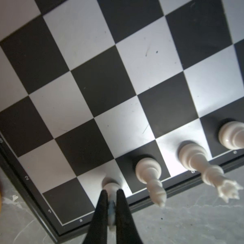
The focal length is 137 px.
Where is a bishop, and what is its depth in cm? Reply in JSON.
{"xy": [147, 170], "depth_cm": 10.0}
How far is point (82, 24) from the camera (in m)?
0.09
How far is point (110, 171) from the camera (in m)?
0.11
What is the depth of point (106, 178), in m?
0.11
